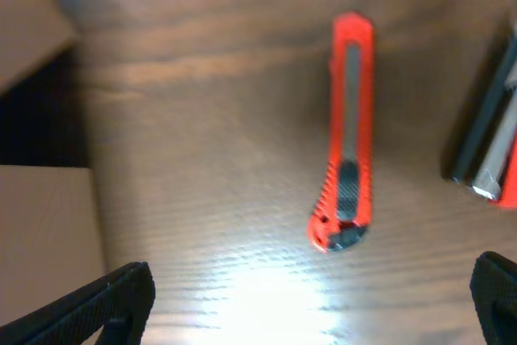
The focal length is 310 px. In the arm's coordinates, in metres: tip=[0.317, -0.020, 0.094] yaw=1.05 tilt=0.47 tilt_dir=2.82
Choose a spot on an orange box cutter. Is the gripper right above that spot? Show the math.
Orange box cutter: pixel (340, 218)
Where the gripper would land: (317, 232)
Error right in the image ≈ 0.013 m
Error up in the image ≈ 0.009 m
Image right, in the arm's axes = (cos(yaw), sin(yaw)) = (cos(1.05), sin(1.05)) = (0.498, 0.867)
Image up, in the arm's axes = (-sin(yaw), cos(yaw)) = (-0.867, 0.498)
Move = error right · image right + error up · image up = 0.013 · (0.498, 0.867) + 0.009 · (-0.867, 0.498) = (-0.001, 0.016) m
Goal = tip + move = (0.317, -0.020) + (-0.001, 0.016) = (0.316, -0.004) m
Distance to move = √((-0.001)² + 0.016²) = 0.016 m
Lined up (within 0.02 m)? 0.016 < 0.02, so yes
